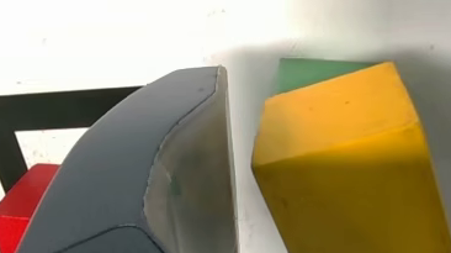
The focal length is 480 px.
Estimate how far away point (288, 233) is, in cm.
12.6
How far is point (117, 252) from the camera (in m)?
0.07
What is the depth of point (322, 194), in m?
0.12
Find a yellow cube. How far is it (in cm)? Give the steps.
Location: (341, 159)
Edge pixels: (267, 205), (429, 157)
Size in pixels = √((429 − 267)² + (205 − 157)²) = 169 px
Actual size ≈ 4.1 cm
Distance from the camera = focal length × actual size ÷ size in pixels = 480 × 4.1 ÷ 169 = 11.6 cm
